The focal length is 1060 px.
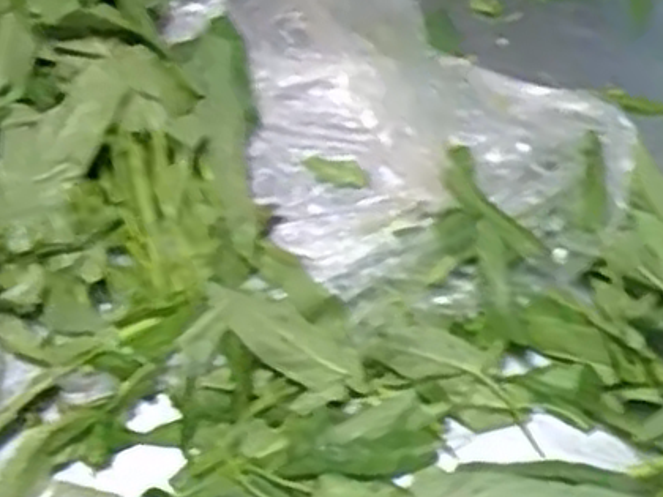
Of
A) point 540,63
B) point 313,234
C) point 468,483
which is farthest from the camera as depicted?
point 540,63

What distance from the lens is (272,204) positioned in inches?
28.07

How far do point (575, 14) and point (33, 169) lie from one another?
16.47 inches

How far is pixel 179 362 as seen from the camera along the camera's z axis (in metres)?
0.64

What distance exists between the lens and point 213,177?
2.331ft

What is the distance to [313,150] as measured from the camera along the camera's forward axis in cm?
74.9

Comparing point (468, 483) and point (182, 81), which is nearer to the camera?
point (468, 483)

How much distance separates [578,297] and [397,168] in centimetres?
16.0

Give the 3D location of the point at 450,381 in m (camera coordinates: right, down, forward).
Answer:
(0.072, 0.079, 0.633)

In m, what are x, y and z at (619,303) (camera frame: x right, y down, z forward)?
(0.176, 0.034, 0.635)

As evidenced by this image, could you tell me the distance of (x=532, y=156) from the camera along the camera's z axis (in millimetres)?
680

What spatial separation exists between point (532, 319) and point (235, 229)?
0.20m

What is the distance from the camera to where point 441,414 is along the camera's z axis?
0.63 metres

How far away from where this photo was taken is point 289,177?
2.428 ft

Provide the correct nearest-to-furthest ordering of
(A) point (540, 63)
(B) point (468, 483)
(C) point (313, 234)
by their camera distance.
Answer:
(B) point (468, 483), (C) point (313, 234), (A) point (540, 63)

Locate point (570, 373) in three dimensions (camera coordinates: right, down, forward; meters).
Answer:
(0.145, 0.076, 0.632)

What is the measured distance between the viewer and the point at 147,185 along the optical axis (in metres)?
0.70

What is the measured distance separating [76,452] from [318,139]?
10.47 inches

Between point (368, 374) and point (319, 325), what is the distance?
1.67 inches

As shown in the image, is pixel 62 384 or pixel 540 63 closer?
pixel 62 384

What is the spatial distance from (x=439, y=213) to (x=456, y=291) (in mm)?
53

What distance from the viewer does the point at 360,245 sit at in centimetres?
68.7
